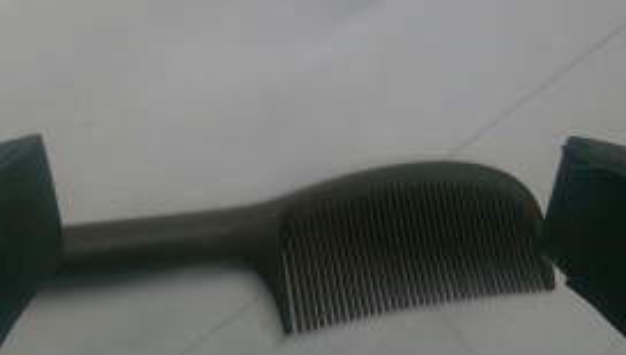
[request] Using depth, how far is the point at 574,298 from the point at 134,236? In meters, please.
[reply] 0.162 m
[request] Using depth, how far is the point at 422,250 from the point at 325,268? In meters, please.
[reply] 0.037 m
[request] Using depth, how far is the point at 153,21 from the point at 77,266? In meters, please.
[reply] 0.098 m
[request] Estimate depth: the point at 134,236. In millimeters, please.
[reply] 154 mm
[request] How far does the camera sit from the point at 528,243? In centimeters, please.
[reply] 19.3 cm
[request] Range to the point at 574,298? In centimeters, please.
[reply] 19.4 cm
